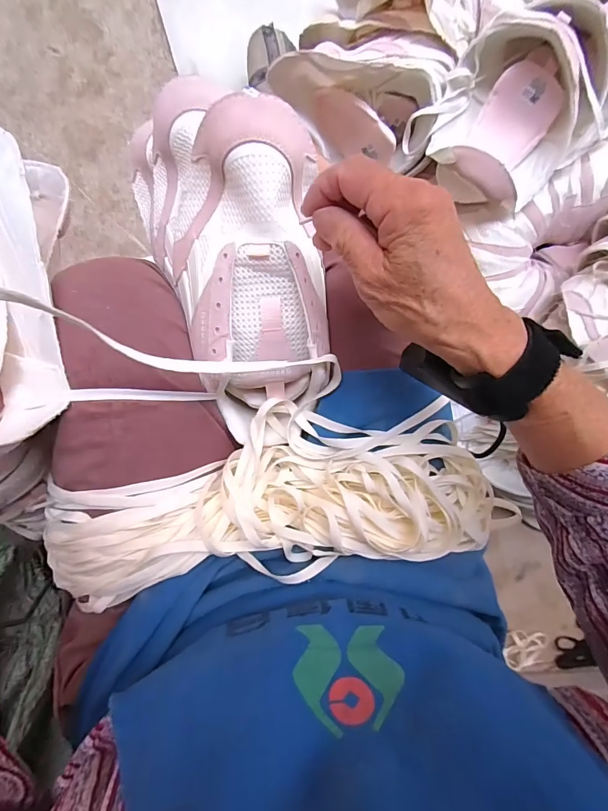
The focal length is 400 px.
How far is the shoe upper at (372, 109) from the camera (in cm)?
53.3
